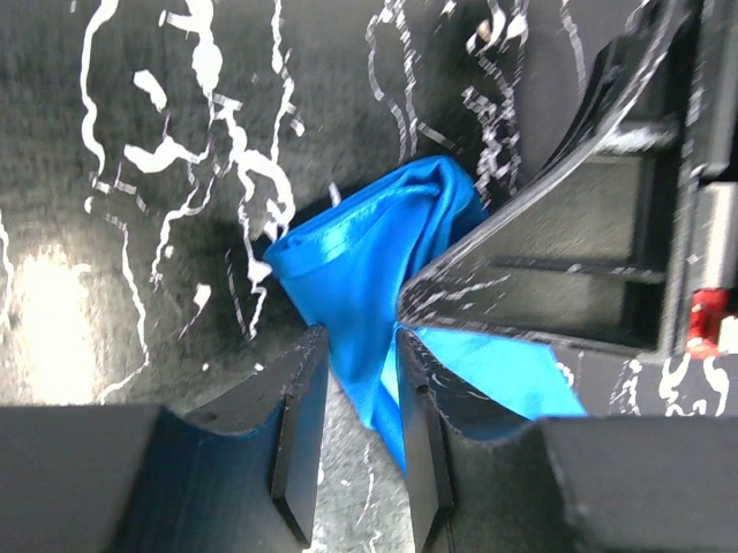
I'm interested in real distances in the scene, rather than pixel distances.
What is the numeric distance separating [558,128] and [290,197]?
0.13 meters

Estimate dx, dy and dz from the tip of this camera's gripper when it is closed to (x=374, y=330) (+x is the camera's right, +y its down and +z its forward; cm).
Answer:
(0.3, -0.2, 0.9)

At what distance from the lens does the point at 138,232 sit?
0.14 metres

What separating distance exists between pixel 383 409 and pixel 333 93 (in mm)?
121

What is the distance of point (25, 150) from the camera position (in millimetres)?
131

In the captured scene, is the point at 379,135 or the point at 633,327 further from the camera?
the point at 379,135

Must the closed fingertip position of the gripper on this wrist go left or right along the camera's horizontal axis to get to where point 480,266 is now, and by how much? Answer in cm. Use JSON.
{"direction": "right", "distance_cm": 3.6}

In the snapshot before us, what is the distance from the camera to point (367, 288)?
15.8 centimetres

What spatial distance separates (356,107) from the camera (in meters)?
0.17

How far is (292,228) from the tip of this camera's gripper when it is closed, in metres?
0.05

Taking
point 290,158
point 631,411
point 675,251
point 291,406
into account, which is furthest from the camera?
point 631,411

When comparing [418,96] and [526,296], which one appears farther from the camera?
[418,96]

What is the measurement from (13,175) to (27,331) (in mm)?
47

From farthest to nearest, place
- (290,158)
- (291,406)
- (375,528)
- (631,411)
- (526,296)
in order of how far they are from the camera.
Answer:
(631,411), (375,528), (290,158), (526,296), (291,406)

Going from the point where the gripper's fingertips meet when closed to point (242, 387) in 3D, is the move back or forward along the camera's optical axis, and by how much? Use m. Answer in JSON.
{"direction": "back", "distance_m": 0.058}

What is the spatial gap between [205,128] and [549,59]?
0.15 meters

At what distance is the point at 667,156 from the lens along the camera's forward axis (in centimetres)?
12.0

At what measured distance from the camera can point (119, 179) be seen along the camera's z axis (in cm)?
14.1

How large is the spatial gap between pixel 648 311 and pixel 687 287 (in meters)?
0.01

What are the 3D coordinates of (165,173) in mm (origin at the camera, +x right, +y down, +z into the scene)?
(-67, -35, 146)

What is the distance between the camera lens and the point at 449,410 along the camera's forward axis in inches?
3.15

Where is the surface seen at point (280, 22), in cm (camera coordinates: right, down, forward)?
(-3.1, -8.8, 15.2)

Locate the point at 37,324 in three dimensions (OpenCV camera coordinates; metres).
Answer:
(-0.104, 0.014, 0.138)

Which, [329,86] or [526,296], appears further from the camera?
[329,86]

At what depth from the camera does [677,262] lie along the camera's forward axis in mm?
117

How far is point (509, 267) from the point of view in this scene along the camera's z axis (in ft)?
0.46

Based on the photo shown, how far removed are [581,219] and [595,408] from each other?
0.503 ft
